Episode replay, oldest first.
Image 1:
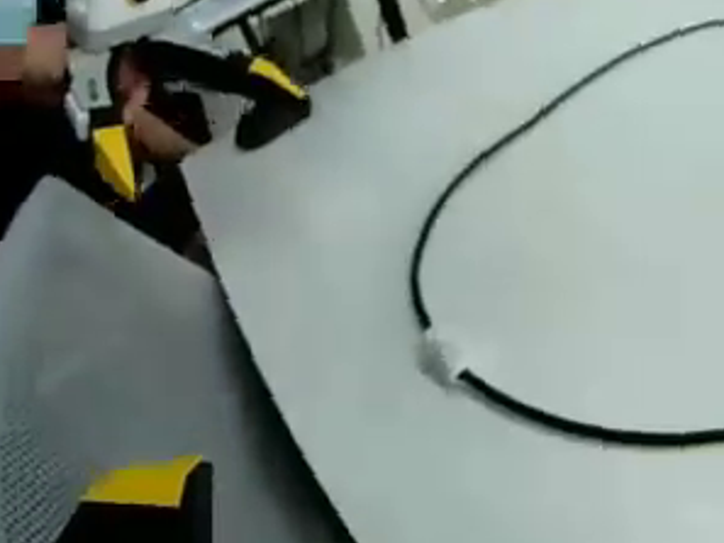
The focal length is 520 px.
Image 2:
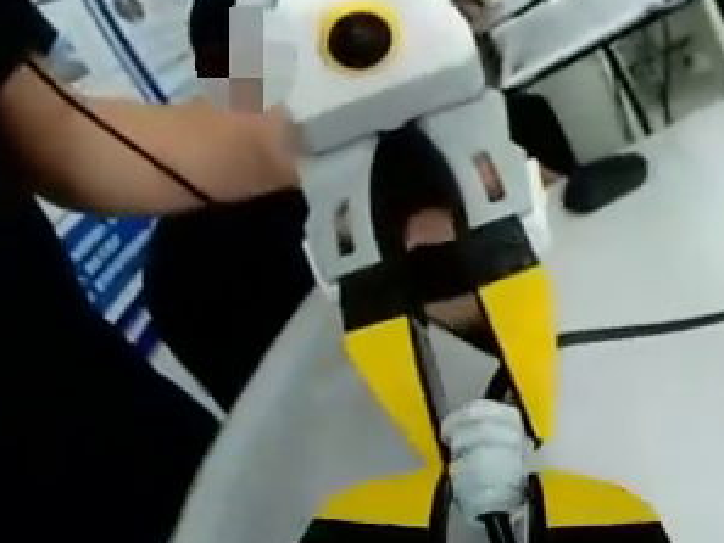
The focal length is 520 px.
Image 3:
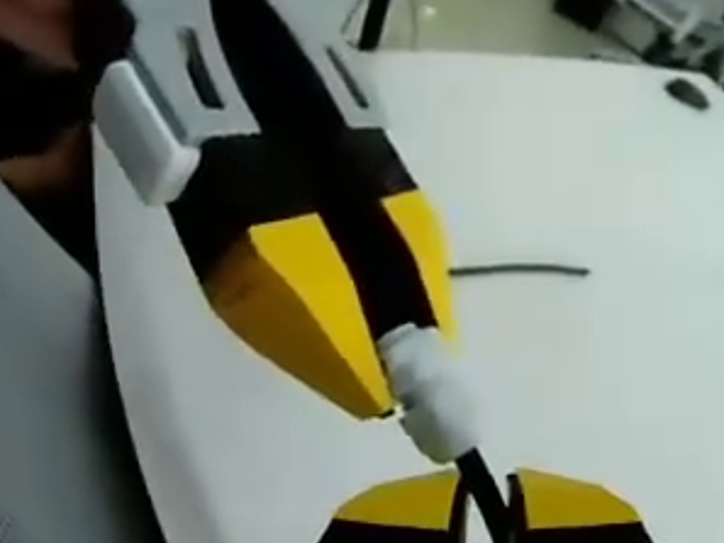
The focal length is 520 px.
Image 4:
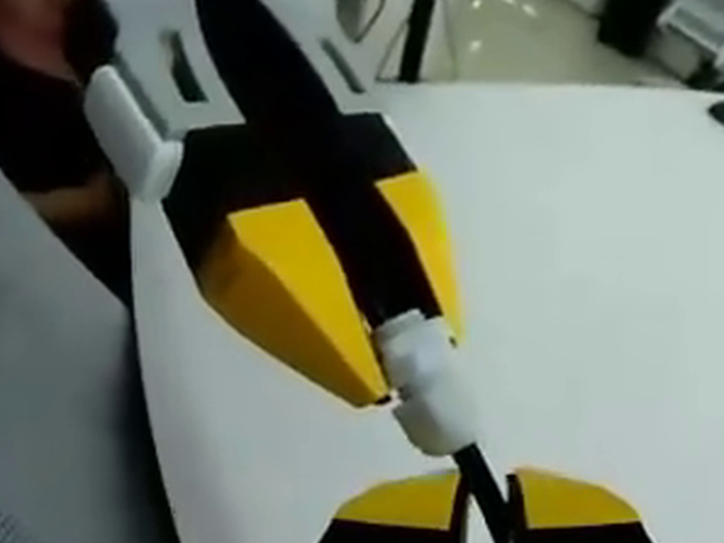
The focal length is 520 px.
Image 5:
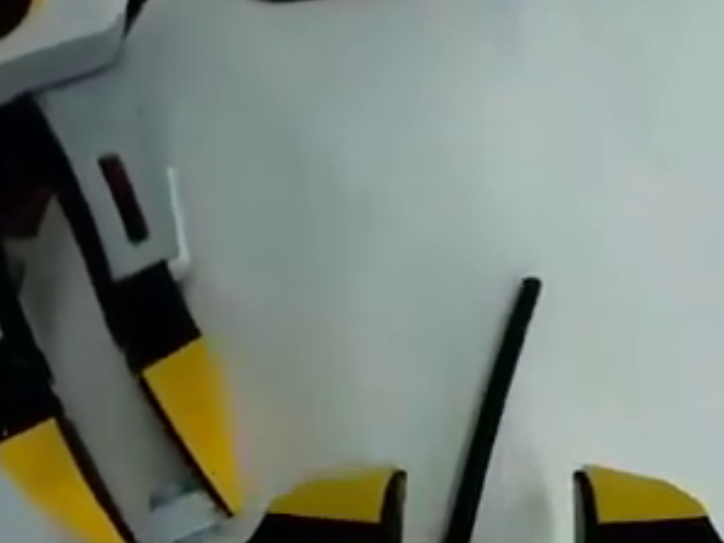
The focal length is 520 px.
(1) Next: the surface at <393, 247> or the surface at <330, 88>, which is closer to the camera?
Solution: The surface at <393, 247>
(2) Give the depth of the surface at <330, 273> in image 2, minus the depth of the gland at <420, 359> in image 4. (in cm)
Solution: 7.5 cm
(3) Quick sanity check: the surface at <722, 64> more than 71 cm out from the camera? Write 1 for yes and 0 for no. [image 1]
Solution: 0
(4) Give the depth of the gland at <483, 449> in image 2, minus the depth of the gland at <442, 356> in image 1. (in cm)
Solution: -17.1 cm
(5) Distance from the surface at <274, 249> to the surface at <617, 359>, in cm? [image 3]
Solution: Approx. 36.9 cm
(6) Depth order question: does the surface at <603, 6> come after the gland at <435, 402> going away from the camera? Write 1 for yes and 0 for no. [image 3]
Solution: 1
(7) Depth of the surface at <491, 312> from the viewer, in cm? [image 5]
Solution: Approx. 16.8 cm
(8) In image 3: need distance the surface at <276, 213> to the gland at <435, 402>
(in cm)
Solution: Approx. 5.2 cm
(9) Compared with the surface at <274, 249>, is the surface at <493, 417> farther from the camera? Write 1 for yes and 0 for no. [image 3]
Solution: 1
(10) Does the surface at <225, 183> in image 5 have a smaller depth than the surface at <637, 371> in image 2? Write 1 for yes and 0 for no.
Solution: 1
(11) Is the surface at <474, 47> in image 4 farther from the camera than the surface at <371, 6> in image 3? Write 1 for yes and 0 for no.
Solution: 1
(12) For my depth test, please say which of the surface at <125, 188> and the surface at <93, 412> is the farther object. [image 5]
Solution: The surface at <93, 412>
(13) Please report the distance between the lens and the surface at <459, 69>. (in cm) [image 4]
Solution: Approx. 245.1 cm
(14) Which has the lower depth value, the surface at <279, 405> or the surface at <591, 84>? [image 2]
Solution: The surface at <279, 405>
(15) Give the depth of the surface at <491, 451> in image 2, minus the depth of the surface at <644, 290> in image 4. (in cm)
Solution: -30.3 cm
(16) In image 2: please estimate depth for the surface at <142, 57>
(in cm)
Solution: Approx. 178.2 cm
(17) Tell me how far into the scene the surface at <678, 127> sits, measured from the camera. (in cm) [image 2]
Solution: Approx. 50.0 cm
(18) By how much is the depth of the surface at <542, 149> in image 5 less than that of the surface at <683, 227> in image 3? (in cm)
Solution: 32.1 cm
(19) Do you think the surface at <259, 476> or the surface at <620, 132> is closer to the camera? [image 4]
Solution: The surface at <259, 476>
